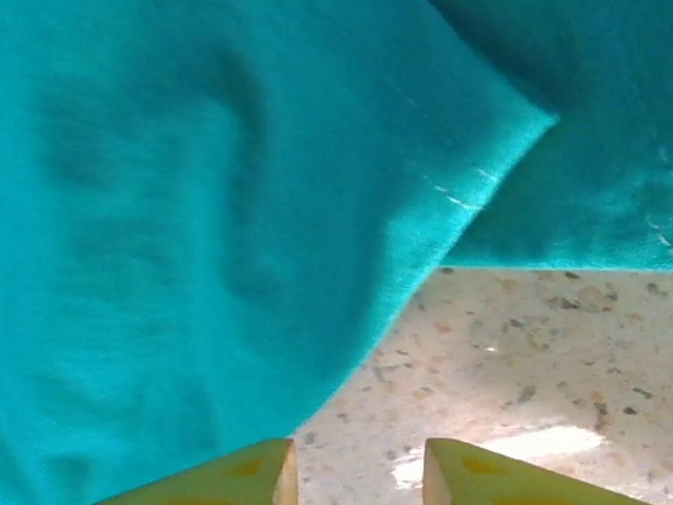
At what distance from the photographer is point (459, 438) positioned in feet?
0.356

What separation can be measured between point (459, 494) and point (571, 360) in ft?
0.117

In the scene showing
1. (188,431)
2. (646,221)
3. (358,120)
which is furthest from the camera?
(188,431)

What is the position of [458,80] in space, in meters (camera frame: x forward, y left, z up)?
(0.080, -0.018, 0.025)

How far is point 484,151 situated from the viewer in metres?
0.081

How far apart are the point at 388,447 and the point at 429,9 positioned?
0.085 m

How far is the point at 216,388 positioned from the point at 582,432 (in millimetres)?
76

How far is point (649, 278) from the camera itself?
8.3 cm

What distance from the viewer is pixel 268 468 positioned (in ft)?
0.257

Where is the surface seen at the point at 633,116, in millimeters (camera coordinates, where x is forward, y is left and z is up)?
(69, -37, 17)

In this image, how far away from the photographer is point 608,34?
0.069 meters

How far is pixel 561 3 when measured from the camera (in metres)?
0.071

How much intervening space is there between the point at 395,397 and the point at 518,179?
54mm

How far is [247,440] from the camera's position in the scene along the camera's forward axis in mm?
128

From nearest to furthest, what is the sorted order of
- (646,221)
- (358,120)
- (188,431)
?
(646,221), (358,120), (188,431)

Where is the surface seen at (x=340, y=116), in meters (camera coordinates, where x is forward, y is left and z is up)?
(0.093, -0.001, 0.023)

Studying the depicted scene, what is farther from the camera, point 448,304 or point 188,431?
point 188,431

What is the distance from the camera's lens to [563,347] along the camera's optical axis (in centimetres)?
9.3

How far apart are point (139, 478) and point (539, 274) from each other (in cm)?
11.4

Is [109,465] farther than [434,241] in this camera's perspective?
Yes

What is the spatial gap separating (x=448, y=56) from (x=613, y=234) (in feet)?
0.112

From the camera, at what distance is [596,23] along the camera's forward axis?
2.74 inches
